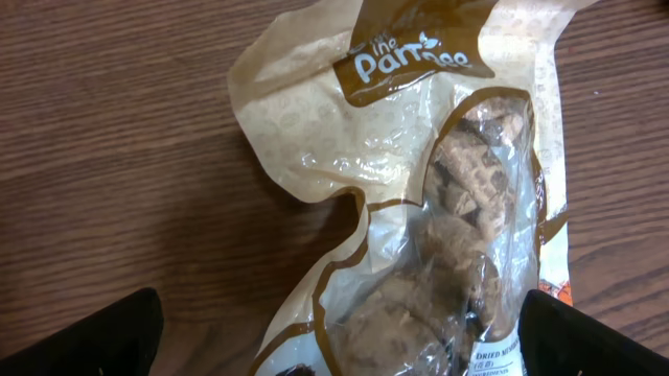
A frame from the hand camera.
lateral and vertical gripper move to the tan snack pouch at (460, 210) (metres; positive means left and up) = [-0.052, 0.004]
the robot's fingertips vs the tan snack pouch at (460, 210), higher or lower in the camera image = lower
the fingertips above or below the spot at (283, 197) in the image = below
